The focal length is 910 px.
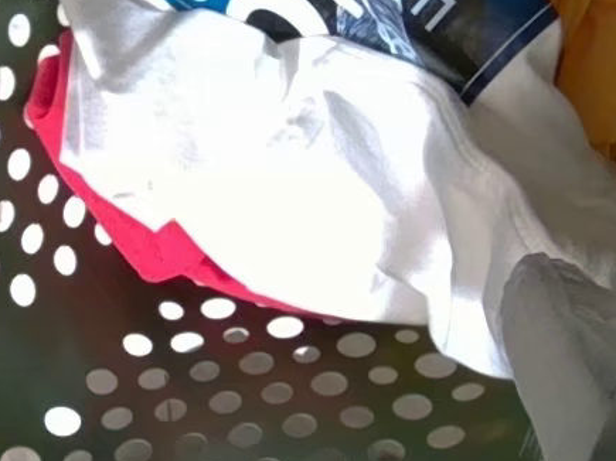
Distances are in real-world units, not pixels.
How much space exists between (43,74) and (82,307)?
0.11 metres

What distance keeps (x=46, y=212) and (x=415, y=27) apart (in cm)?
19.2

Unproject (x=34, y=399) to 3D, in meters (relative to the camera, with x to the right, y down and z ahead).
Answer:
(-0.122, 0.075, 0.393)

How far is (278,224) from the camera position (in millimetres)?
370

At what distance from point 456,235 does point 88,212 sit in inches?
7.76

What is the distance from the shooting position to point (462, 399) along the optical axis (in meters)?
0.40

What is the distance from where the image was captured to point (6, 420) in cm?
37.8

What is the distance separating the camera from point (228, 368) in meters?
0.43

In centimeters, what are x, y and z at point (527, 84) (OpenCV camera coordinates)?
(6.6, -4.5, 31.6)

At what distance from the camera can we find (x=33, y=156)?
1.333ft

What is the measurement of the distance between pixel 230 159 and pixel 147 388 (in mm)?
119

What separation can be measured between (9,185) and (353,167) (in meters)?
0.16

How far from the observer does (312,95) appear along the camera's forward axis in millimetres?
344

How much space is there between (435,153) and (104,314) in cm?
19.3

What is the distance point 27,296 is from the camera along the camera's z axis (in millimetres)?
411

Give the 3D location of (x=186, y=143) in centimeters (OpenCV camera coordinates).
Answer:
(-5.0, -3.6, 37.4)

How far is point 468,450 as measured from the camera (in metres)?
0.37

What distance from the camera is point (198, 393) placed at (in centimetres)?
41.4
